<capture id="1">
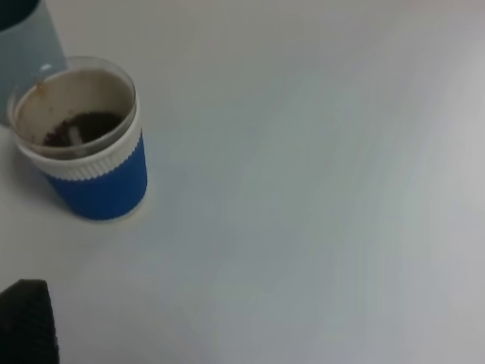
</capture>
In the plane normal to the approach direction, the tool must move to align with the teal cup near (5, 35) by 17.1 centimeters left and 1.9 centimeters up.
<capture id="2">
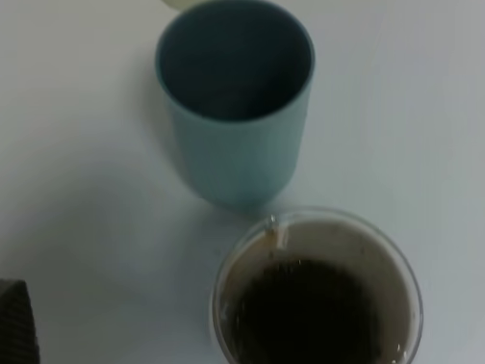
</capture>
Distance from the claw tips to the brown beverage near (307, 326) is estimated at 13.3 centimeters.
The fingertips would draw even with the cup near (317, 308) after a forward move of 11.4 centimeters.
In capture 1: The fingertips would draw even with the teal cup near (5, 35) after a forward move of 29.5 centimeters.
